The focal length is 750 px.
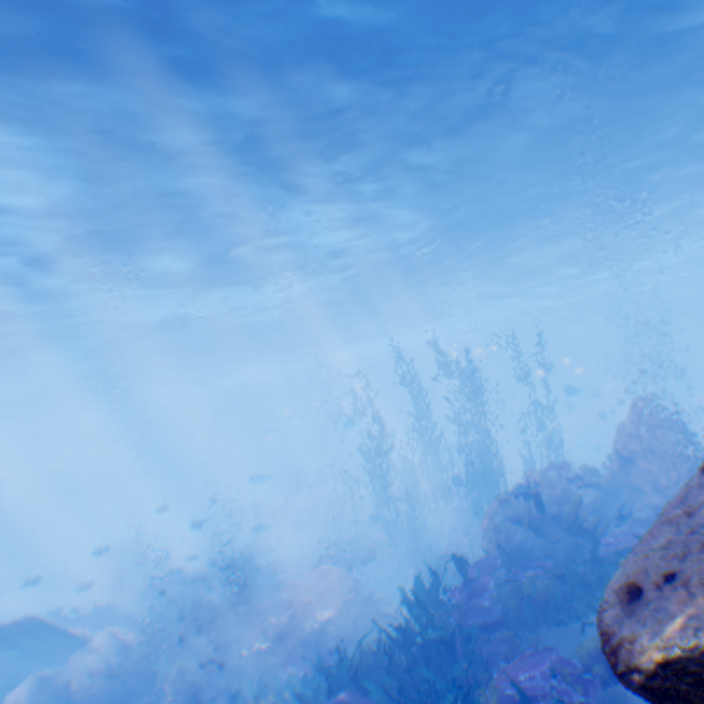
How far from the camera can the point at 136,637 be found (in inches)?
759

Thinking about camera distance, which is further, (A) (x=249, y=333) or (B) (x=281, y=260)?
(A) (x=249, y=333)

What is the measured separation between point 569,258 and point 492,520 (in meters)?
29.4

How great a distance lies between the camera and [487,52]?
15966 mm

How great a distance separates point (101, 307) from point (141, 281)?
3873 mm

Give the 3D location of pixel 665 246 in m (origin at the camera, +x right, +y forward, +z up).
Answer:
(19.19, 43.00, 6.48)

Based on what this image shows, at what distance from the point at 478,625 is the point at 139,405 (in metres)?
65.0

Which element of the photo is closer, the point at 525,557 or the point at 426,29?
the point at 525,557

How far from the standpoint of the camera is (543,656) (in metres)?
8.63

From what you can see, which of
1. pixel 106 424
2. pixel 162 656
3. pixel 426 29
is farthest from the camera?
pixel 106 424

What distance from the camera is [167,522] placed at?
6227 centimetres

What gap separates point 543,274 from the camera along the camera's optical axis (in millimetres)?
44807

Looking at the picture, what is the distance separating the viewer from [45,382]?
4973cm

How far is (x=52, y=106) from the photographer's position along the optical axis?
15.7 metres

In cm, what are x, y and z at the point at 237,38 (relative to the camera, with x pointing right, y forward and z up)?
(-211, 1410, 601)

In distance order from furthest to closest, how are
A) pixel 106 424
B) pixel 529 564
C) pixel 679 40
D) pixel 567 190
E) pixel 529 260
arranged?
pixel 106 424 → pixel 529 260 → pixel 567 190 → pixel 679 40 → pixel 529 564

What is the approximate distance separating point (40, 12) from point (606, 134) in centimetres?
1642

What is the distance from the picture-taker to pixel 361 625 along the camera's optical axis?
732 inches

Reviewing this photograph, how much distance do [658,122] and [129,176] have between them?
51.5 feet

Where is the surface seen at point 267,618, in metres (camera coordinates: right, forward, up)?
(-1.85, 19.21, -6.29)

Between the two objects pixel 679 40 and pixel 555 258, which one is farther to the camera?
pixel 555 258

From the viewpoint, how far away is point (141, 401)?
6948cm

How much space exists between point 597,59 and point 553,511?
35.1 feet
